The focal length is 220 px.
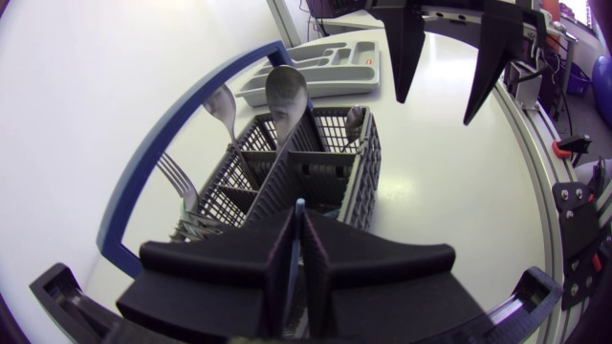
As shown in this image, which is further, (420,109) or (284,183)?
(420,109)

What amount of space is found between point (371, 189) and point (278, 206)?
9.4 centimetres

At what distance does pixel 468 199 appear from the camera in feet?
0.682

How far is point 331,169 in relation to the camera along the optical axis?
218mm

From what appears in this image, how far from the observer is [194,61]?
70.6cm

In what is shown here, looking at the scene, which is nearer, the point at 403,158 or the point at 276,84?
the point at 276,84

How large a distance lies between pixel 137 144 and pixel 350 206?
25.62 inches

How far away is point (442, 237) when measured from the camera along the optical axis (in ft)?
0.636

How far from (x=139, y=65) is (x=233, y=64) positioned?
24.72 inches

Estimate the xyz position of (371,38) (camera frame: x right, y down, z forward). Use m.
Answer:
(0.272, -0.430, 0.678)

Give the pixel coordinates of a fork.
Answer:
[177, 179]

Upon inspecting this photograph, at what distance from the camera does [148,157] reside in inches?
3.57

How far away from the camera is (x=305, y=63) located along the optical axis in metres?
0.629

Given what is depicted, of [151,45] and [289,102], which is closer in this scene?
[289,102]

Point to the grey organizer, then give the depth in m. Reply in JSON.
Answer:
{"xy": [316, 70], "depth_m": 0.502}

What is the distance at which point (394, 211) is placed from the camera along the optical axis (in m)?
0.243

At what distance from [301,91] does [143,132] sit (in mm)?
600

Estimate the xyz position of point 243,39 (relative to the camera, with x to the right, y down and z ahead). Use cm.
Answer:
(-26.3, -57.1, 93.2)

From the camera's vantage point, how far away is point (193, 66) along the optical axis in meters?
0.703

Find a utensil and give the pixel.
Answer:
[298,212]
